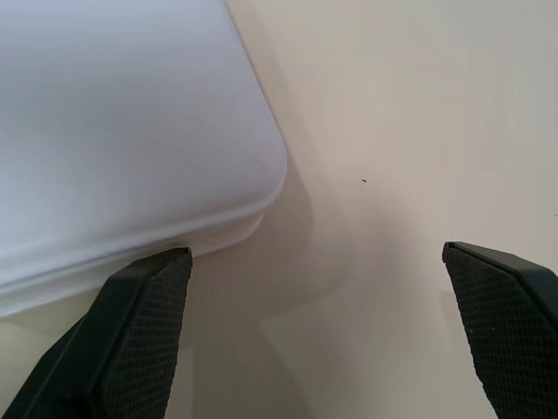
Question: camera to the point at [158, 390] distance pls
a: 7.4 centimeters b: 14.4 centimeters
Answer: a

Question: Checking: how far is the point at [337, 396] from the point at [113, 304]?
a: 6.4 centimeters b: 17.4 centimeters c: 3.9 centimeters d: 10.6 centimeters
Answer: a

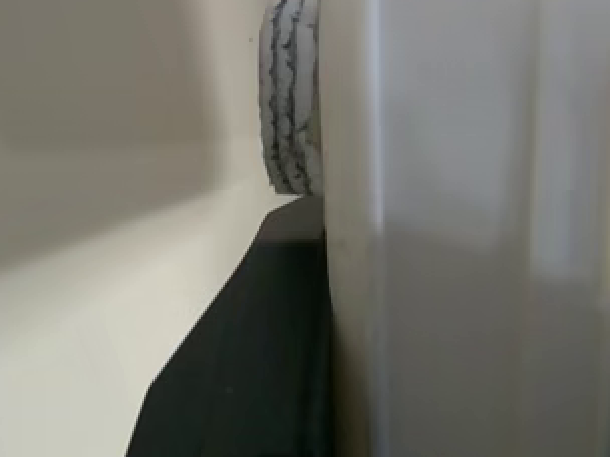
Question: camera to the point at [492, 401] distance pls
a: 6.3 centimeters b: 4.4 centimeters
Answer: a

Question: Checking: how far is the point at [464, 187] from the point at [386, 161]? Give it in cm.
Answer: 0.6 centimeters

